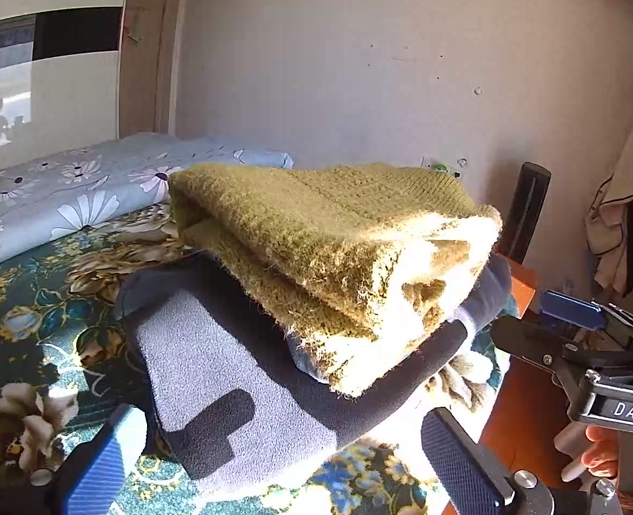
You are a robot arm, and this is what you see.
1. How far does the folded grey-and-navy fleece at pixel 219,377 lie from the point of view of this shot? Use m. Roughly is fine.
0.17
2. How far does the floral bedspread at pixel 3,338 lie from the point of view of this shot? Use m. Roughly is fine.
0.28
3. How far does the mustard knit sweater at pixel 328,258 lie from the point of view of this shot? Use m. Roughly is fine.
0.15
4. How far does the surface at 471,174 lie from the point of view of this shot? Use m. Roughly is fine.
1.74
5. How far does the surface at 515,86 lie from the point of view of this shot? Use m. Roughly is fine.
1.40
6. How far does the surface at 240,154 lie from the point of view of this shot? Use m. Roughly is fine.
0.90
